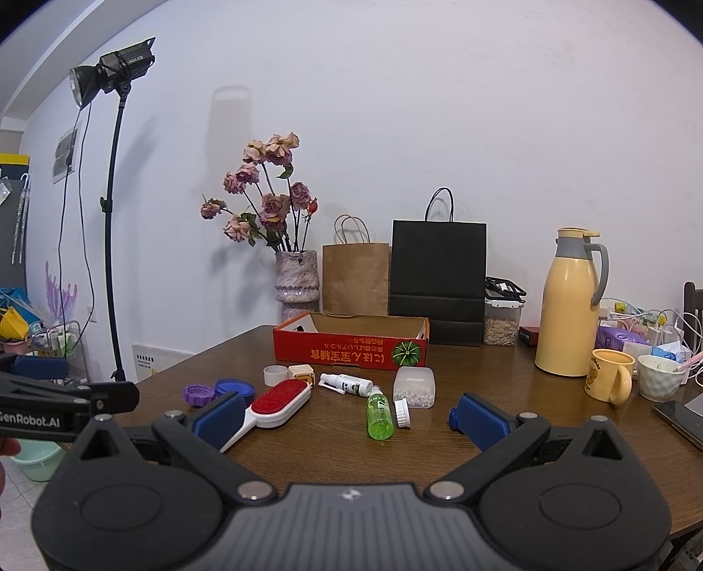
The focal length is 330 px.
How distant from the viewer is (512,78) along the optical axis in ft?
2.44

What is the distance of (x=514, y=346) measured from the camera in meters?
0.79

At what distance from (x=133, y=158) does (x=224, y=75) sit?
570 mm

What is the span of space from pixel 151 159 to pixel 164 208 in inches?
10.34

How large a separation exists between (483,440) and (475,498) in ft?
0.18

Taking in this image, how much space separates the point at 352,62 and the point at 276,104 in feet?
0.99

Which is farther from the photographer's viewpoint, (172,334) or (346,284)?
(172,334)

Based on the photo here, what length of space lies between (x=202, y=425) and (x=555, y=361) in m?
0.69

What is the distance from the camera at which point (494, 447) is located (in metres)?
0.07

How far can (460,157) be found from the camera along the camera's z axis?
0.85 m

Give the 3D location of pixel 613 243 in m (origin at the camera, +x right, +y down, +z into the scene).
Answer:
(0.824, -0.235, 0.771)

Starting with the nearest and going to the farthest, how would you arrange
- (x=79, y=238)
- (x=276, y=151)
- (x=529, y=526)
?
(x=529, y=526) → (x=276, y=151) → (x=79, y=238)

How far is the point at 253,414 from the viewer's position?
0.41 metres

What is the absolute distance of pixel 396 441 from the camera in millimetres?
396

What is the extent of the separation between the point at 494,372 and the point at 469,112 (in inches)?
29.95

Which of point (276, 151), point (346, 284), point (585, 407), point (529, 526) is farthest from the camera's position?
point (346, 284)

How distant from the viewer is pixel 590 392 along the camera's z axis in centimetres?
47.4

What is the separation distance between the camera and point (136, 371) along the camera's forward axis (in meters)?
1.31

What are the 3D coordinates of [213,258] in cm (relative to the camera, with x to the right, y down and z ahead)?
(-50.8, -21.5, 109.6)

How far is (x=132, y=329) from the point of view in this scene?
127.2 centimetres

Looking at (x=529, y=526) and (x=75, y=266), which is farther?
(x=75, y=266)

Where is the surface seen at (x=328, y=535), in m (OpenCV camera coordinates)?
(-0.004, 0.035, 0.044)
